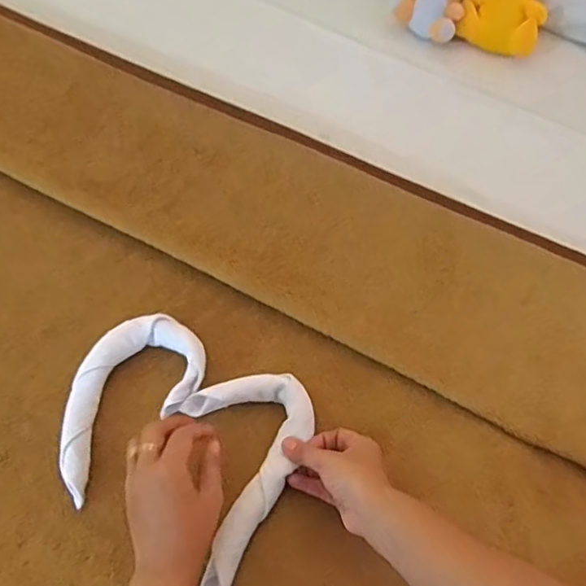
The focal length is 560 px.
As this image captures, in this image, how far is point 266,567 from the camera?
0.511 meters

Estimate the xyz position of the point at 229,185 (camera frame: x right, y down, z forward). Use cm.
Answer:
(-8.0, -13.8, 74.3)

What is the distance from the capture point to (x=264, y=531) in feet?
1.726

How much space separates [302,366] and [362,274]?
0.137 meters

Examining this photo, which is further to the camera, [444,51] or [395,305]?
[444,51]

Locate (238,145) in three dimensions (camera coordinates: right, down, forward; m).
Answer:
(-0.071, -0.198, 0.774)

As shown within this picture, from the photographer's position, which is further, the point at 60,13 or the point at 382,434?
the point at 60,13

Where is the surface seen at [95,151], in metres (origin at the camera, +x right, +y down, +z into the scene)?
(-0.255, -0.182, 0.757)

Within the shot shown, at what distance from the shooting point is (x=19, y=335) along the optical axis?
2.102 feet

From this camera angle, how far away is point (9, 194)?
0.737 meters

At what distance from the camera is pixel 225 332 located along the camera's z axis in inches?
25.15

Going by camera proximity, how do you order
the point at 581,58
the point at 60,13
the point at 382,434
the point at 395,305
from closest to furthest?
the point at 382,434 → the point at 395,305 → the point at 581,58 → the point at 60,13

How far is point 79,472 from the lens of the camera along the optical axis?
21.27 inches

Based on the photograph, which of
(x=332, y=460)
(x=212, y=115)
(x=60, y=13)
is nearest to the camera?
(x=332, y=460)

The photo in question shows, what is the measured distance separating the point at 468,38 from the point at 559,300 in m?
0.502

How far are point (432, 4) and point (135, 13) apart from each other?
20.06 inches

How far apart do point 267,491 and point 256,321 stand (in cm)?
19.5

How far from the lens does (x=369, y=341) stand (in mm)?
626

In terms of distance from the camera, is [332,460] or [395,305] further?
[395,305]

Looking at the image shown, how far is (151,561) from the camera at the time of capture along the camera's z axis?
45.0 cm

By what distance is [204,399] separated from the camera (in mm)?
577

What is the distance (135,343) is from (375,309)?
269 millimetres

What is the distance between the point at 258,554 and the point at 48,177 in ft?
1.729
